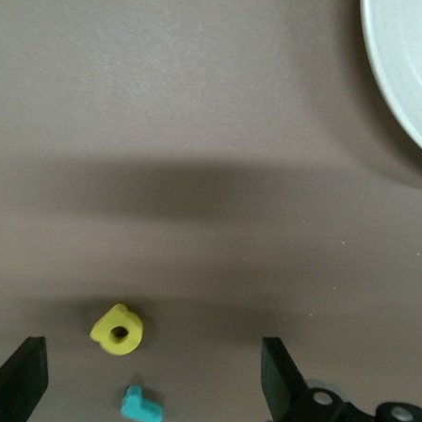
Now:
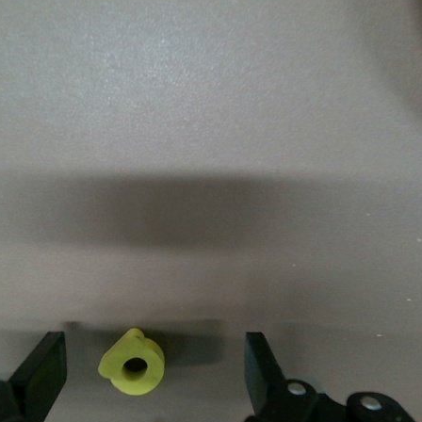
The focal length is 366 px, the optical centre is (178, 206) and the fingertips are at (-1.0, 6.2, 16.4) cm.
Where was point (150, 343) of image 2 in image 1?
[131, 315]
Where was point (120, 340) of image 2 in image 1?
[108, 312]
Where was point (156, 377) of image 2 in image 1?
[135, 341]
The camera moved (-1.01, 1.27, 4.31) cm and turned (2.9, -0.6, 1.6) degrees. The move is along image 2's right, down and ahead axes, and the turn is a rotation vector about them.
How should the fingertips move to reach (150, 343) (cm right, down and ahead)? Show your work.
Same point in image 1: (131, 315)
Lens distortion: small
Without the rotation = (131, 315) rotated by (-2.9, 0.6, -1.6) degrees = (138, 337)
Shift in x = 138 − 150 = -12 px
Pixels from centre = 138 − 178 = -40 px
Depth = (focal length × move right − pixels from centre × move ahead) / shift = (366 × (-1.01) − (-40) × 4.31) / (-12) = (-369.66 − (-172.4)) / (-12) = -197.26 / (-12) = 16.4 cm
Right of the camera = (x − centre x) × depth / focal length = (150 − 178) × 16.4 / 366 = -1.3 cm
Down from the camera = (y − centre y) × depth / focal length = (343 − 206) × 16.4 / 366 = 6.1 cm
From the fingertips = (right, down, depth) − fingertips = (-1.3, 6.1, 16.4) − (-1.0, 6.2, 16.4) = (-0.3, -0.1, 0.0) cm
Would the fingertips close on that exact spot? yes
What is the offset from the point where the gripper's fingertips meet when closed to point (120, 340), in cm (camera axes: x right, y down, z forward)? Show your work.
Same point in image 1: (108, 312)
Lens distortion: small
Without the rotation = (108, 312) rotated by (-2.9, 0.6, -1.6) degrees = (114, 334)
Shift in x = 114 − 120 = -6 px, too small to triangulate
Depth ≈ 16.0 cm
Right of the camera = (x − centre x) × depth / focal length = (120 − 178) × 16.0 / 366 = -2.5 cm
Down from the camera = (y − centre y) × depth / focal length = (340 − 206) × 16.0 / 366 = 5.9 cm
From the fingertips = (right, down, depth) − fingertips = (-2.5, 5.9, 16.0) − (-1.0, 6.2, 16.4) = (-1.5, -0.3, -0.4) cm
Would the fingertips close on that exact spot? yes
